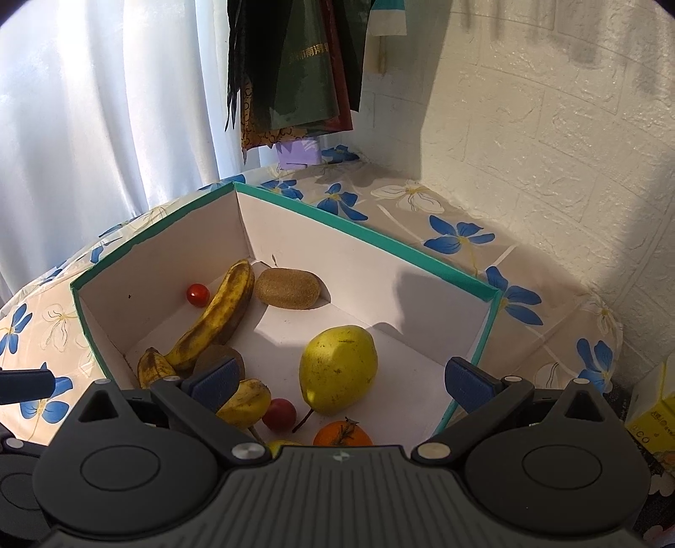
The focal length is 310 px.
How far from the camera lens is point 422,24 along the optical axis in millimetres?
341

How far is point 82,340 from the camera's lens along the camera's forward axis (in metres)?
0.29

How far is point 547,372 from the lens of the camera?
0.26m

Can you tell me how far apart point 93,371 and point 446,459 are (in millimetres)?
364

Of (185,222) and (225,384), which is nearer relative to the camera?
(225,384)

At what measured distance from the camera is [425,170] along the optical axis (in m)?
0.50

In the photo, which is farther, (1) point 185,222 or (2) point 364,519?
(1) point 185,222

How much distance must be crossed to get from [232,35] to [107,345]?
13.03 inches

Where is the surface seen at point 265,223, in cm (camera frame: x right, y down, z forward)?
(-8.1, -6.5, 32.7)

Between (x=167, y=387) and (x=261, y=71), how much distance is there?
1.200ft

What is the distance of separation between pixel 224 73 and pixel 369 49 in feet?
0.83

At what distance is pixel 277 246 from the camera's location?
34.0 centimetres

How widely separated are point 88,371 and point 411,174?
0.57 meters

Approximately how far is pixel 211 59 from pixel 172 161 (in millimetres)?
201

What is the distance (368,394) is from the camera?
0.26 metres

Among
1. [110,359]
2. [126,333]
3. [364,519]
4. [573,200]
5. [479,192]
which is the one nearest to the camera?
[364,519]

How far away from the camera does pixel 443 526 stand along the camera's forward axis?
3.6 cm

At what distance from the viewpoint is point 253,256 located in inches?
15.16

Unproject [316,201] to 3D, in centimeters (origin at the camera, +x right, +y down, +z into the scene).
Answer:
(-3.8, -12.7, 47.1)

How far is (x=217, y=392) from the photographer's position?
4.01 inches

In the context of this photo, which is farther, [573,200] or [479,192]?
[479,192]

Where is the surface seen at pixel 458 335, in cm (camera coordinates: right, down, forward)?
(9.5, 4.1, 24.0)

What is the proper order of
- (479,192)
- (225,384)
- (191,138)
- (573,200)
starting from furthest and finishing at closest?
1. (191,138)
2. (479,192)
3. (573,200)
4. (225,384)
